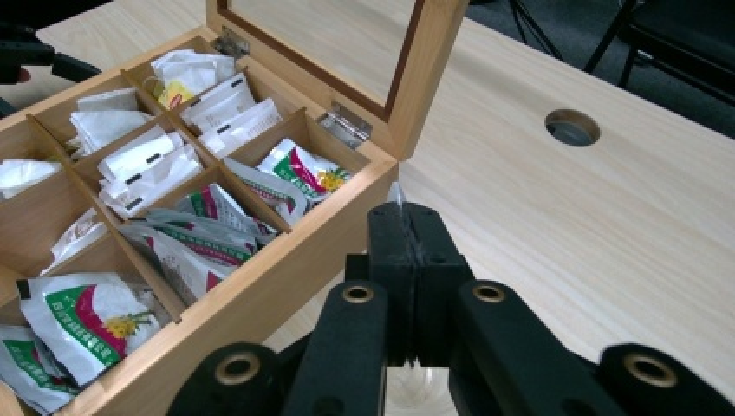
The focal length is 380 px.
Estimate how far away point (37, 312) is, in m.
0.18
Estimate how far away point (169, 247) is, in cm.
21.4
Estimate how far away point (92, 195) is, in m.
0.23
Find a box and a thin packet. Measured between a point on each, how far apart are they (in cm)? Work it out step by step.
Box: at (330, 108), depth: about 26.0 cm
Thin packet: at (92, 325), depth: about 18.5 cm
Difference across the image: about 16.8 cm
Depth difference = 26.0 - 18.5 = 7.5 cm
Straight-line distance = sqrt(difference across the image^2 + depth difference^2) = sqrt(16.8^2 + 7.5^2) = 18.4 cm
